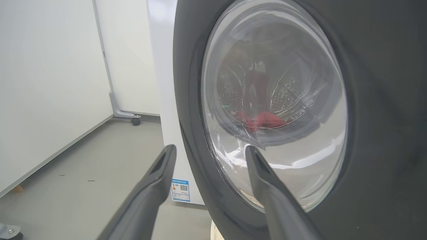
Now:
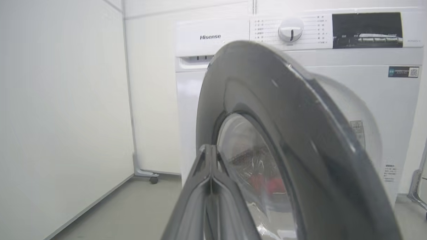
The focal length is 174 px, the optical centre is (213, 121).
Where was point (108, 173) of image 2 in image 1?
[84, 113]
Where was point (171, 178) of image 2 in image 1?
[154, 120]
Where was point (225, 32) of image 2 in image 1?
out of view
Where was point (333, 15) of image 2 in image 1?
out of view
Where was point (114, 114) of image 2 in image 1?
[80, 47]
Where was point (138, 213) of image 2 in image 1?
[120, 151]
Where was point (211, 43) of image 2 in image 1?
out of view
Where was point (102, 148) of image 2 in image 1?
[71, 85]
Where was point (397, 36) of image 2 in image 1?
out of view
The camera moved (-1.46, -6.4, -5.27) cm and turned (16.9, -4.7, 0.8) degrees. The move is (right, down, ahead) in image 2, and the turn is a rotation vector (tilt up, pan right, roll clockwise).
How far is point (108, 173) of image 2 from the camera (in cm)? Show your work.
In image 1: (84, 113)
Lens distortion: small
Without the rotation = (84, 113) rotated by (-16.9, 4.7, -0.8) degrees = (102, 166)
Disparity in y = 166 − 173 = -7 px, too small to triangulate
Estimated depth ≈ 107.0 cm
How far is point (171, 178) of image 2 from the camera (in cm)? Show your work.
In image 1: (154, 120)
Lens distortion: small
Without the rotation = (154, 120) rotated by (-16.9, 4.7, -0.8) degrees = (168, 173)
Disparity in y = 173 − 178 = -5 px, too small to triangulate
Estimated depth ≈ 128.6 cm
